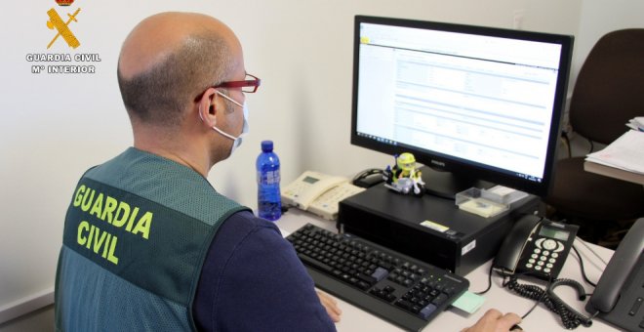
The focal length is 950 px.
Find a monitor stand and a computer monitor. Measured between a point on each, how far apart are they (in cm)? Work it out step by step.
Monitor stand: at (449, 183), depth ~ 236.3 cm
Computer monitor: at (461, 100), depth ~ 221.7 cm
Offset in the image plane ~ 19.6 cm
Depth offset = 236.3 - 221.7 = 14.6 cm
Straight-line distance = sqrt(offset in the image plane**2 + depth offset**2) = sqrt(19.6**2 + 14.6**2) = 24.4 cm
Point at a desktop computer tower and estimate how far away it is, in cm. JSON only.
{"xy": [429, 228], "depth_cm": 213.8}
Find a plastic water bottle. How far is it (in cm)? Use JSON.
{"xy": [268, 183], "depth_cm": 239.3}
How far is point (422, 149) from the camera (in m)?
2.33
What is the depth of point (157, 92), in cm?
176.5
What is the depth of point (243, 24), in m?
2.35
